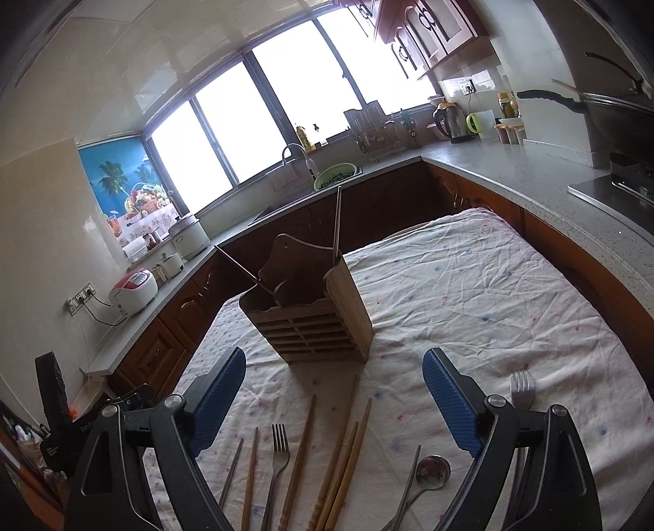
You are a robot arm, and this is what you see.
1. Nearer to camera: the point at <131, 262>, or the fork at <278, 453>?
the fork at <278, 453>
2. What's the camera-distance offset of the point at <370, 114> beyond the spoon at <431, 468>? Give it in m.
about 1.3 meters
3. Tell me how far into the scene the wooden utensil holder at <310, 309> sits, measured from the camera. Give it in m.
about 0.3 meters
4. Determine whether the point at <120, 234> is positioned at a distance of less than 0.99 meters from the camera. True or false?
false
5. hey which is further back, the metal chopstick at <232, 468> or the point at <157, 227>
the point at <157, 227>
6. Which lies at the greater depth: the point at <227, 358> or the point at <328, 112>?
the point at <328, 112>
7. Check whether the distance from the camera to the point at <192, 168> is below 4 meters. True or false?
true
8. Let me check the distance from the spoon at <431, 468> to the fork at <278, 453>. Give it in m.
about 0.2 meters
